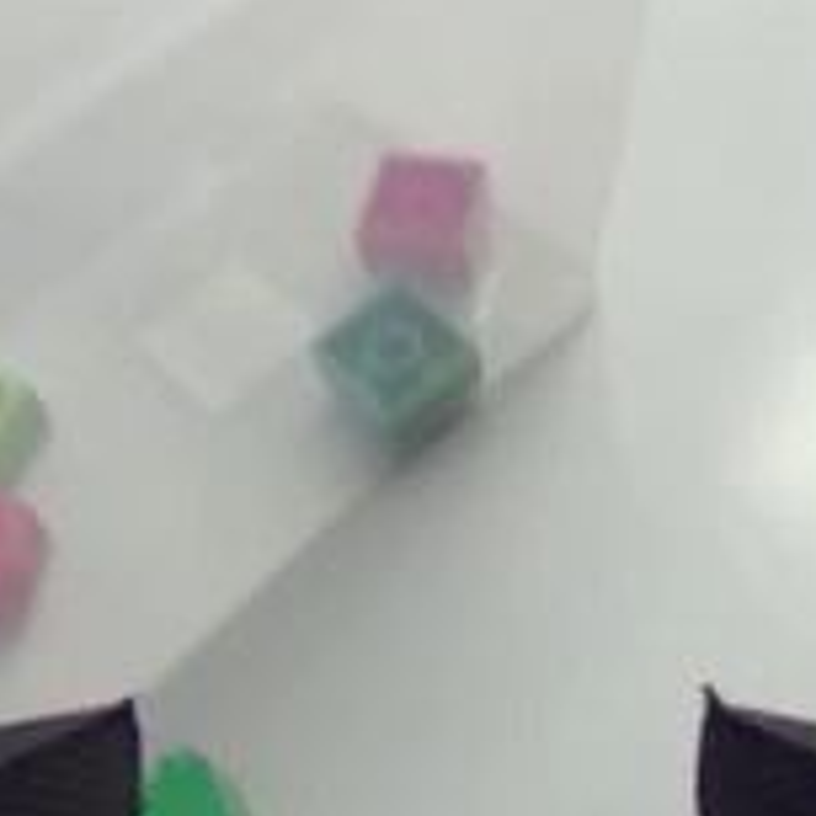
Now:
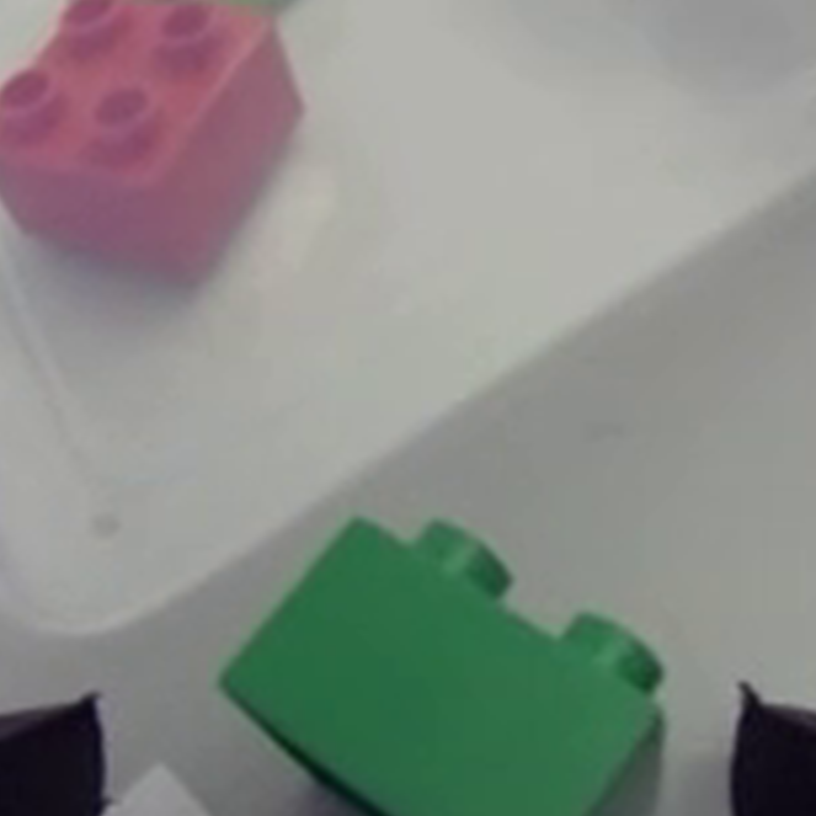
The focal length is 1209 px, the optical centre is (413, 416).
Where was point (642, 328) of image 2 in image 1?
[248, 618]
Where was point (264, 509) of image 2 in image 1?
hidden
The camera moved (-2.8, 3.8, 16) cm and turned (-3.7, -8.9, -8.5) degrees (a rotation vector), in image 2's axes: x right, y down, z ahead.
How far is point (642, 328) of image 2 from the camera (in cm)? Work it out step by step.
In image 1: (248, 618)
Lens distortion: small
With the camera's turn undone = (248, 618) rotated by (3.7, 8.9, 8.5) degrees = (415, 525)
Shift in x = 415 − 642 = -227 px
Pixels from centre = 415 − 413 = 2 px
Depth = (focal length × move right − pixels from centre × move ahead) / shift = (1209 × (-2.8) − 2 × 16) / (-227) = (-3385.2 − 32) / (-227) = -3417.2 / (-227) = 15.1 cm
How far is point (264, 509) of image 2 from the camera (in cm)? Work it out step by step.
In image 1: hidden, so can't triangulate
Estimated depth ≈ 13.9 cm
